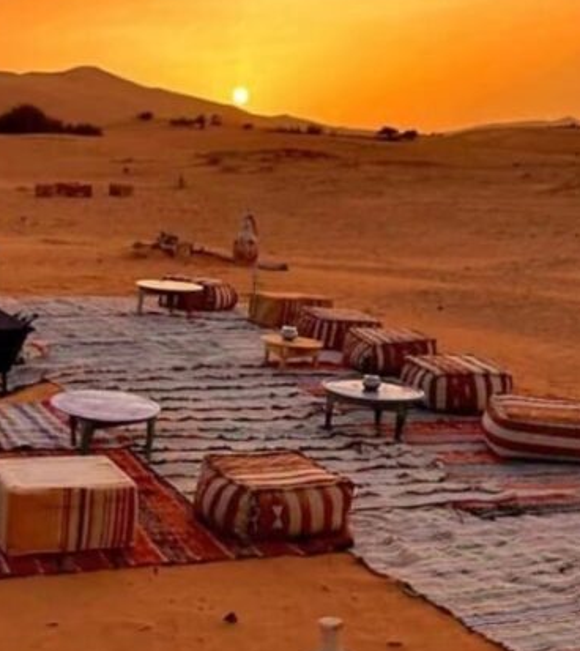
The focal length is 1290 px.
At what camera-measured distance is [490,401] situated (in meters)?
12.0

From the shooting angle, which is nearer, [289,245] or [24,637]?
[24,637]

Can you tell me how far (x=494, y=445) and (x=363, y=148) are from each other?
4216 cm

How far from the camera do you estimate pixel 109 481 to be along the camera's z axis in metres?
8.63

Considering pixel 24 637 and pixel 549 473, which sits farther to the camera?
pixel 549 473

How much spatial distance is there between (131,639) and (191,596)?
2.49ft

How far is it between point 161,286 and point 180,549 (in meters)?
8.32

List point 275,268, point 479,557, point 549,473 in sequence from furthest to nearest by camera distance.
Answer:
point 275,268
point 549,473
point 479,557

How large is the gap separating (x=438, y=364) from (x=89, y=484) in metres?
5.51

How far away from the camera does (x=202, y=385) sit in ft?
44.1

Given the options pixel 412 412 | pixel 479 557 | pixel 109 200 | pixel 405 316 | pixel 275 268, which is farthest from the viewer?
pixel 109 200

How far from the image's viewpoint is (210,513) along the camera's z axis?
9.16 meters

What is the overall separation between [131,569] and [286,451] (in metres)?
2.44

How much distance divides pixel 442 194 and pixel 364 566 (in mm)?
30542

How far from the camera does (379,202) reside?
3643 centimetres

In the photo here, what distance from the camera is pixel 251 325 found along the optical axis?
17.0 meters

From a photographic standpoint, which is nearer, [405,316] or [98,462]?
[98,462]

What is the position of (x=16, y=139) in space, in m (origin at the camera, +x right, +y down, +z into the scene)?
(-11.10, -7.57, 51.32)

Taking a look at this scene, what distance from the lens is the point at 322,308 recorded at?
1683 centimetres

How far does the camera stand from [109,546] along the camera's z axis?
28.1 ft

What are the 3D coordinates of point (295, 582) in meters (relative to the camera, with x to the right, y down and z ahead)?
(0.02, 1.63, 8.37)

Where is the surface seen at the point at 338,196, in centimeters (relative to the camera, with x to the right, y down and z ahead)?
(137, -378, 3795)

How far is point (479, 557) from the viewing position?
8909 millimetres
